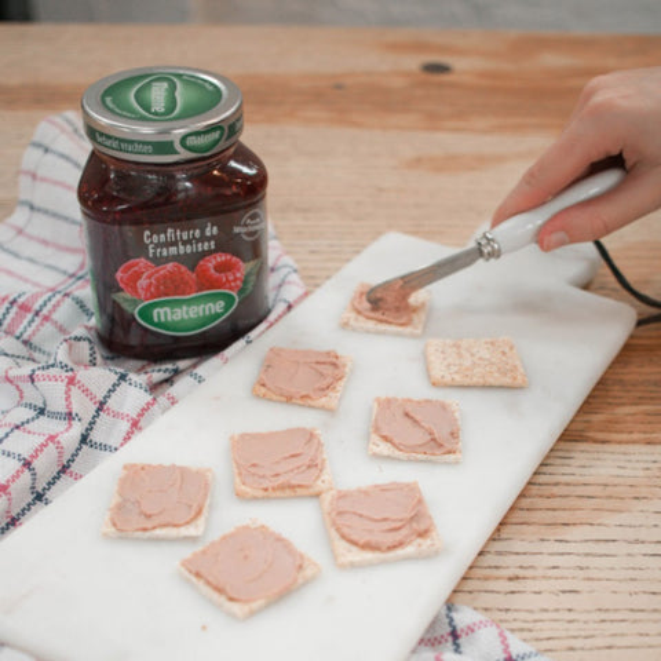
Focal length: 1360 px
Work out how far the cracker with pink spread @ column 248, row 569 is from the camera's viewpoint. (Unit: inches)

20.4

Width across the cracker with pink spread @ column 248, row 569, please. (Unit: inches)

1.4

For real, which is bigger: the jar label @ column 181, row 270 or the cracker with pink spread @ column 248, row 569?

jar label

